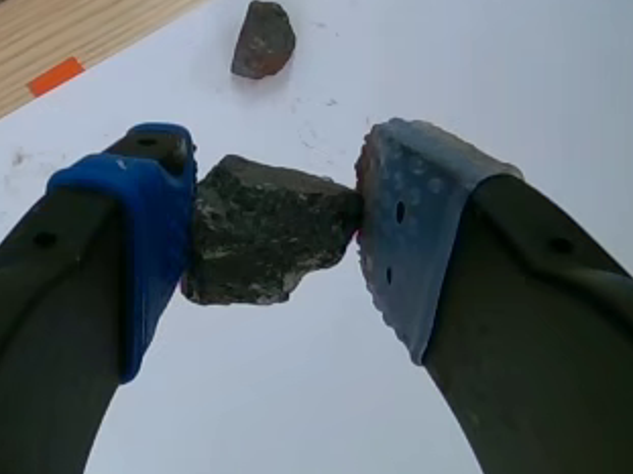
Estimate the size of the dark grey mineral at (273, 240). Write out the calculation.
Physical span ≈ 2.7 cm
Edges: (194, 225), (342, 254)
Apparent span = √((342 - 194)² + (254 - 225)²) = 151 px
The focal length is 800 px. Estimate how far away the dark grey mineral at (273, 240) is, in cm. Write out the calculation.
Depth = focal length × physical span / apparent span = 800 × 2.7 / 151 = 14.3 cm
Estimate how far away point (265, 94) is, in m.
0.28
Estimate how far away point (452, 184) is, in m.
0.11
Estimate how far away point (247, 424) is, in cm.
24.3
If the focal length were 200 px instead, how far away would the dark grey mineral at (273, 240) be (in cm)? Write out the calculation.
Depth = focal length × physical span / apparent span = 200 × 2.7 / 151 = 3.6 cm
